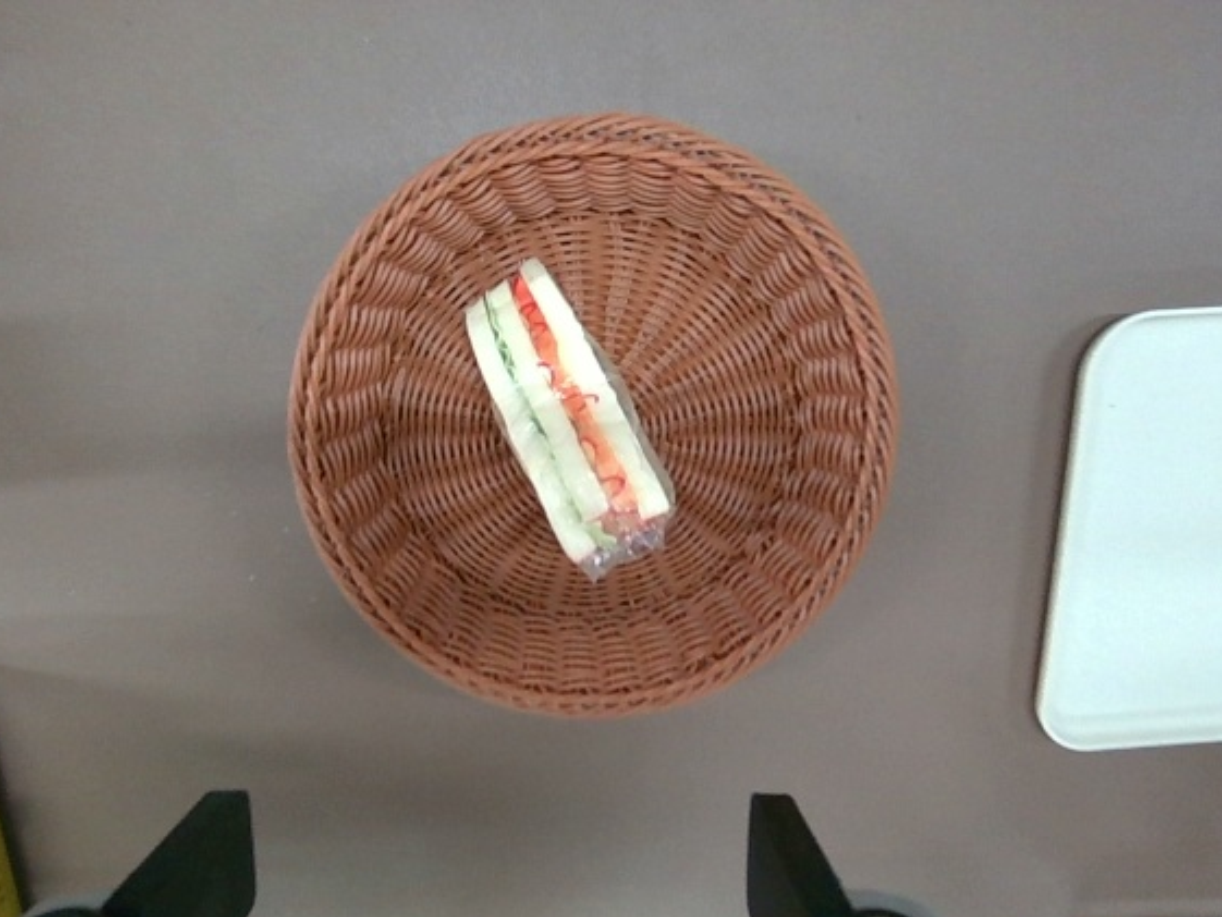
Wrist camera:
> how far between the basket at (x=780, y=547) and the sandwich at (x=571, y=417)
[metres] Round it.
0.16 m
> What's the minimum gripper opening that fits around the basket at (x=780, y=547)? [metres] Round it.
0.29 m
